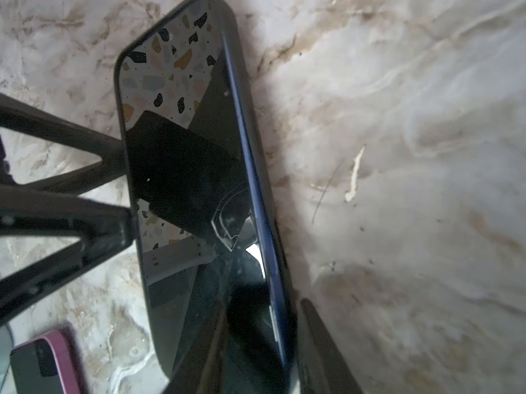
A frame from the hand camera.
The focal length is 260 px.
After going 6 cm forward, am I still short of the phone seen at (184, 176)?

no

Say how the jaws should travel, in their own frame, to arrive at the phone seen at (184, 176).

left: 3.1 cm, up: 3.4 cm, forward: 3.5 cm

